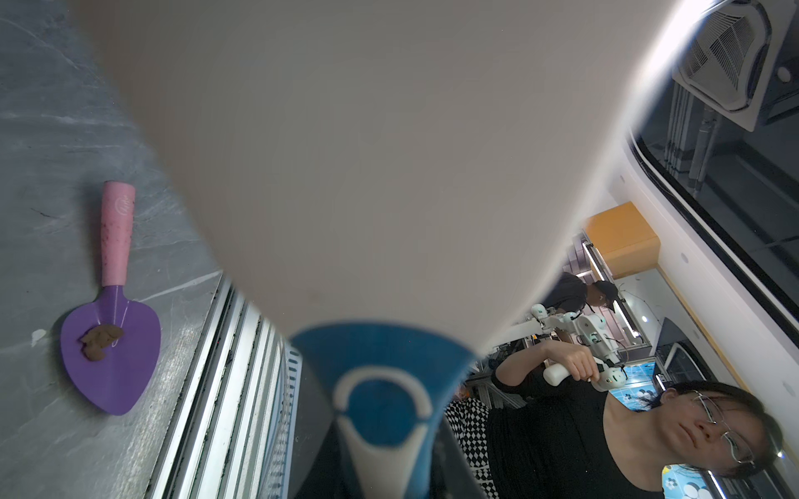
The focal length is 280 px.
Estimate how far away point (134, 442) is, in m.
0.26
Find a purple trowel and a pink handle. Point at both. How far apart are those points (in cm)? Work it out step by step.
Purple trowel: pixel (112, 329), depth ≈ 26.6 cm
Pink handle: pixel (117, 193), depth ≈ 28.5 cm
Offset in the image plane ≈ 12.6 cm
Depth offset = 28.5 − 26.6 = 1.9 cm
Straight-line distance = √(offset in the image plane² + depth offset²) = √(12.6² + 1.9²) = 12.7 cm
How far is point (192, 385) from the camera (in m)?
0.32
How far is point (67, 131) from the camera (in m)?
0.30
